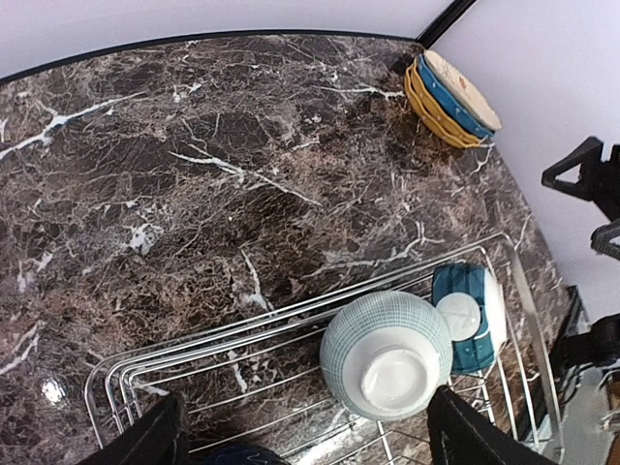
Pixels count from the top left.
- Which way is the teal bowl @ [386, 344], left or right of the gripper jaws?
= right
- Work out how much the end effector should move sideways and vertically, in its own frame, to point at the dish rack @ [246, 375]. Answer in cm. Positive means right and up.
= (-5.1, -13.3)
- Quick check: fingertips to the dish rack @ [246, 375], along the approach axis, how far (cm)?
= 13.2
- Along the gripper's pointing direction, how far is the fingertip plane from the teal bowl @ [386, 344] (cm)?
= 10.3
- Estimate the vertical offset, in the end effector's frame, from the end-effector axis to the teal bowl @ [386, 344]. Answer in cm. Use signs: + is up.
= -6.9
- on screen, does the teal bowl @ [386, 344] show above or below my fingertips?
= above
